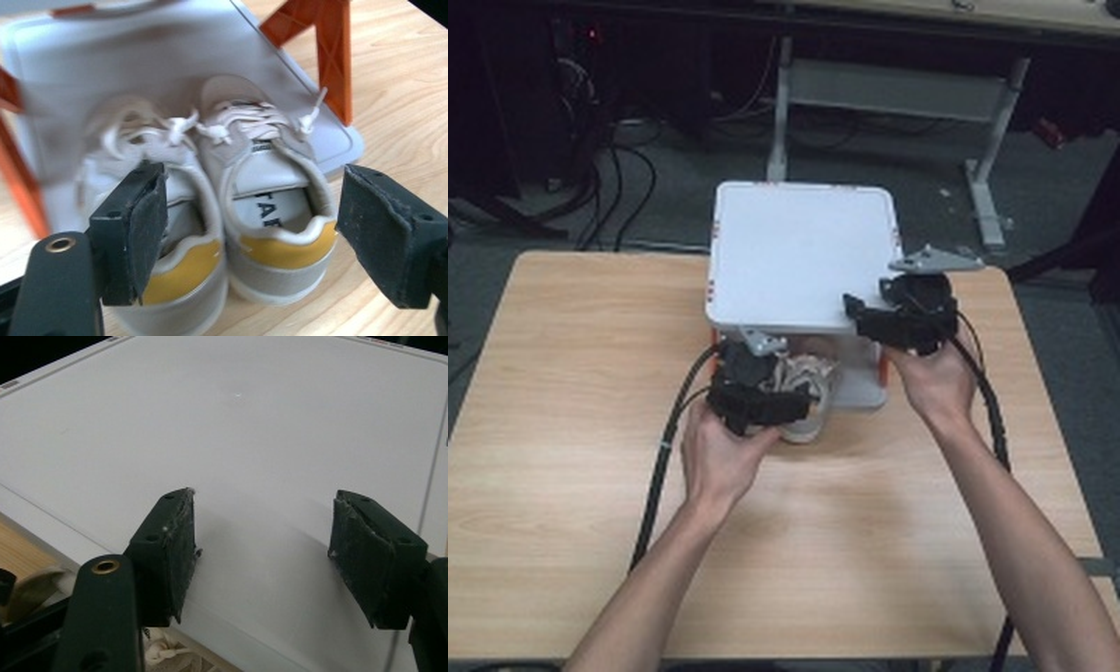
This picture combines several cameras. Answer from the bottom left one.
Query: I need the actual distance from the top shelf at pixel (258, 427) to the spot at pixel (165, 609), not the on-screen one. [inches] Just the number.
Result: 4.6
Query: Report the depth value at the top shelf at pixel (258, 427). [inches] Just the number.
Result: 6.5
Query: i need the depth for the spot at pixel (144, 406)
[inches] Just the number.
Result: 7.0
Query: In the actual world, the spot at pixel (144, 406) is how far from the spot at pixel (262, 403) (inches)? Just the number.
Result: 2.7
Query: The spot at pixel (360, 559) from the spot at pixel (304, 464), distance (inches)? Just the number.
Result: 2.9
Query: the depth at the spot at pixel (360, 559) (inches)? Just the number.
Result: 3.1
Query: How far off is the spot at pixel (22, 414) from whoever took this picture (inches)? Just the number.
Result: 6.7
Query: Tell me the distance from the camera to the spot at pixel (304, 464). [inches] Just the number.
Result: 5.7
